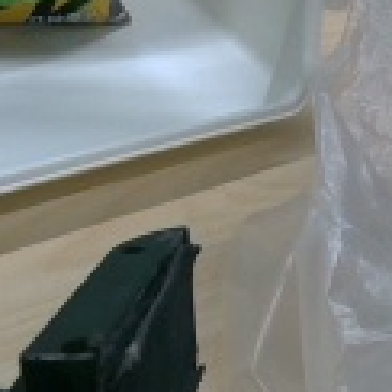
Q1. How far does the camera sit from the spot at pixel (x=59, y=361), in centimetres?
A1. Roughly 7.0 centimetres from the viewpoint.

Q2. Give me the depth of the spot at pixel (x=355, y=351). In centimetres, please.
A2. That's 11.8 centimetres.

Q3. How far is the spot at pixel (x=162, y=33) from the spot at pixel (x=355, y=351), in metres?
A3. 0.298 metres or so.

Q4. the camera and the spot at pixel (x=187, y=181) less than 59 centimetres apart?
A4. Yes

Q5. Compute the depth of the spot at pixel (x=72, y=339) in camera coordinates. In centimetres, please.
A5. The depth is 7.3 centimetres.

